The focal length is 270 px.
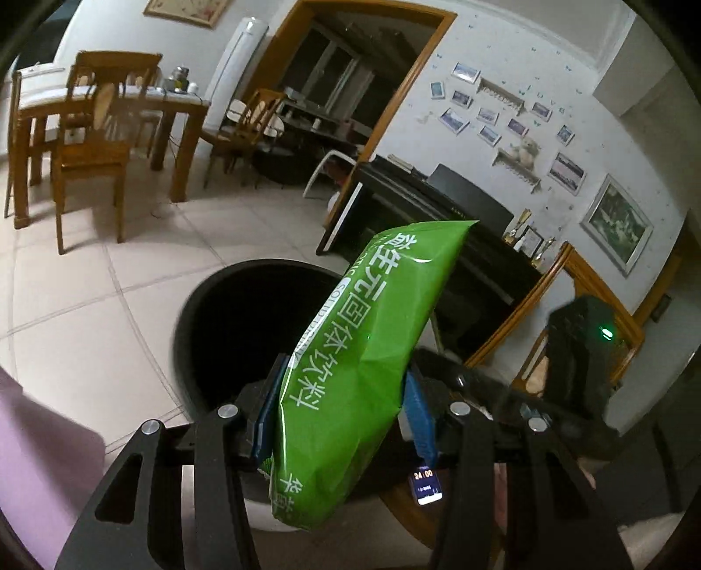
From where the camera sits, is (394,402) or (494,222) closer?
(394,402)

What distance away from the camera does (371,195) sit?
197.7 centimetres

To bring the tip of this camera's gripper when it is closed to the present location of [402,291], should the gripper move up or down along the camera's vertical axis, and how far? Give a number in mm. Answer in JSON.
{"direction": "up", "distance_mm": 35}

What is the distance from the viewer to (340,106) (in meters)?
4.323

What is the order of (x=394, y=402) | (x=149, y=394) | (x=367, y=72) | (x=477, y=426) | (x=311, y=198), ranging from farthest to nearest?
(x=367, y=72), (x=311, y=198), (x=149, y=394), (x=394, y=402), (x=477, y=426)

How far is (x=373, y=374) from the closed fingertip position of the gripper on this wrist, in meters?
0.033

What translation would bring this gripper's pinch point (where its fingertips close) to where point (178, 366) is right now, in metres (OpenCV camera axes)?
(-0.123, 0.019, 0.037)

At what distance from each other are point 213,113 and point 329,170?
5.584ft

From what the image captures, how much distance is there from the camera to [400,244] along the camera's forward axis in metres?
0.112

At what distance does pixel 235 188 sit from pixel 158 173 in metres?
0.829

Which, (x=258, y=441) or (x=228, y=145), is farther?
(x=228, y=145)

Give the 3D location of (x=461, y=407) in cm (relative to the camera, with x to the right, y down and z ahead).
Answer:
(3.6, 3.6, 7.4)

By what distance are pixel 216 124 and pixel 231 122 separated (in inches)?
8.79

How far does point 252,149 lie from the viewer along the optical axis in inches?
91.76

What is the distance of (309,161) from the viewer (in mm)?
3133

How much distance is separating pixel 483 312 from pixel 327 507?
5.114 ft

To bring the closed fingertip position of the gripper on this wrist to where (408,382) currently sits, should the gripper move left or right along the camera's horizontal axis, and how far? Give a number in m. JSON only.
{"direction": "right", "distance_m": 0.024}

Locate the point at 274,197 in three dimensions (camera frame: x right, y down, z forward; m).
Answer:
(-0.747, -1.003, 2.671)

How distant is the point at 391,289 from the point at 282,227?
7.449 ft

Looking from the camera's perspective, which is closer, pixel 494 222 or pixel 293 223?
pixel 494 222

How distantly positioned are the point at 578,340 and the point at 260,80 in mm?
4216

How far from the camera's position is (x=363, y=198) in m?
2.008

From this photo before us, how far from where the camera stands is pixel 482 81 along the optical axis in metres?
1.437

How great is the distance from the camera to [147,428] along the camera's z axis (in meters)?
0.059

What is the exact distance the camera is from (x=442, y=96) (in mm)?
1704

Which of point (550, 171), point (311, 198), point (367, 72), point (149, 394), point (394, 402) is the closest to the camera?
point (394, 402)

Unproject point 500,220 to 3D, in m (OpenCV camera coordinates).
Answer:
(0.966, -0.458, 1.462)
